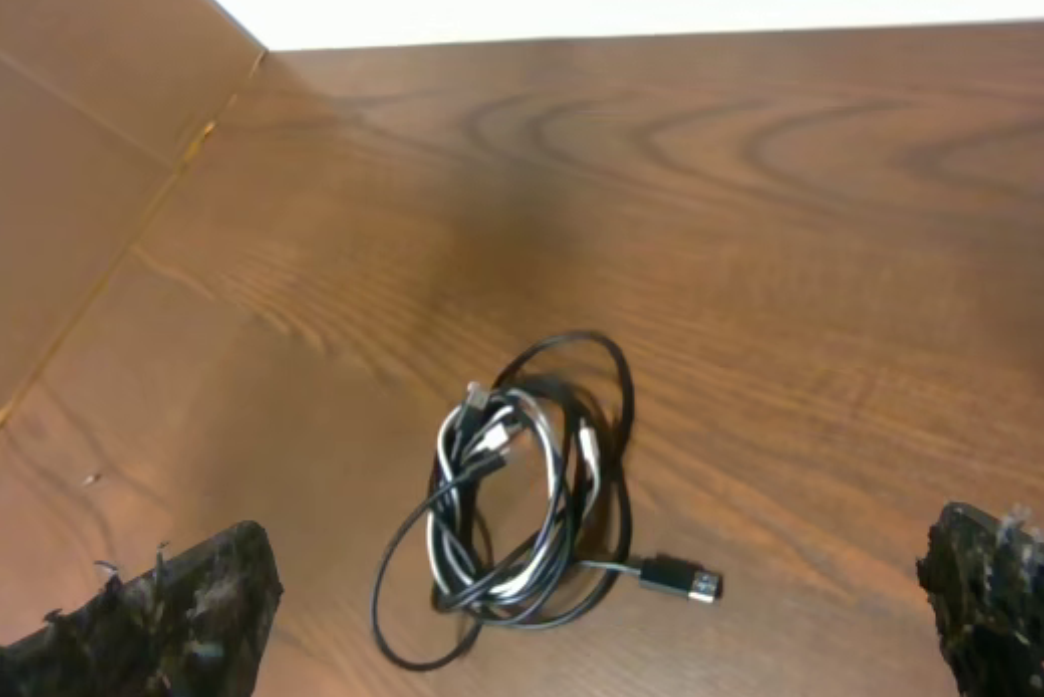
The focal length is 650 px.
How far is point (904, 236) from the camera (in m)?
0.358
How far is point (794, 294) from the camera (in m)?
0.374
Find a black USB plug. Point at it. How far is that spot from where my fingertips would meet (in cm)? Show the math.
Where the fingertips would meet: at (582, 580), depth ≈ 9.5 cm
Black USB plug: at (673, 575), depth ≈ 33.4 cm
Forward = object depth - fingertip depth = 33.4 - 9.5 = 23.9 cm
Right of the fingertips ≈ 4.6 cm
Down from the fingertips ≈ 8.5 cm
Straight-line distance = sqrt(forward^2 + right^2 + down^2) = sqrt(23.9^2 + 4.6^2 + 8.5^2) = 25.8 cm
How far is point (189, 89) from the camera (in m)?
0.880
